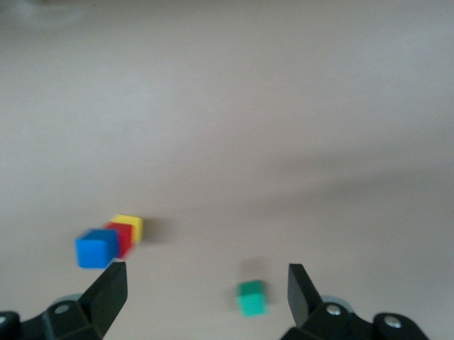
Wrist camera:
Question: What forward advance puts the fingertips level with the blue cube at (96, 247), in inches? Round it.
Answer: 10 in more.

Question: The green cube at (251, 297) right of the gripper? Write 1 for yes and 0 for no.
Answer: 1

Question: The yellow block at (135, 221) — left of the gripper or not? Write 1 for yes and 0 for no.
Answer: 1

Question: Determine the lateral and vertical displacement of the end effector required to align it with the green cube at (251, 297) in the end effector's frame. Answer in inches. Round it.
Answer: Go 2 in right and 9 in down.

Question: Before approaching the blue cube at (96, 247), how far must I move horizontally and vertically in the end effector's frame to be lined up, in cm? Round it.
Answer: Go 20 cm left and 9 cm down.

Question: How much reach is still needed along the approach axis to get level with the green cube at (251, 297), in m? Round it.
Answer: Approximately 0.36 m.

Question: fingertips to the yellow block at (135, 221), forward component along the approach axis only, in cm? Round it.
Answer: That'd be 39 cm.

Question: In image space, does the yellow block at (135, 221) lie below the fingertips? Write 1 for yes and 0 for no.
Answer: 0.

